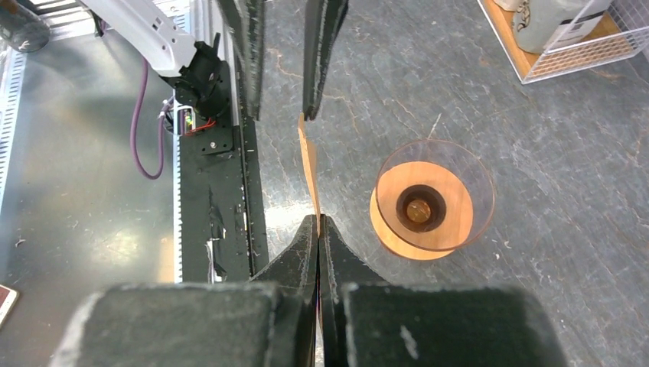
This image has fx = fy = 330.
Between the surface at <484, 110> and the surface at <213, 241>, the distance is 20 inches.
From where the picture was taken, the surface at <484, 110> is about 23 inches away.
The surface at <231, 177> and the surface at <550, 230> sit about 21 inches from each other.
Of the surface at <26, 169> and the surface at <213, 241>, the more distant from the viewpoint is the surface at <26, 169>.
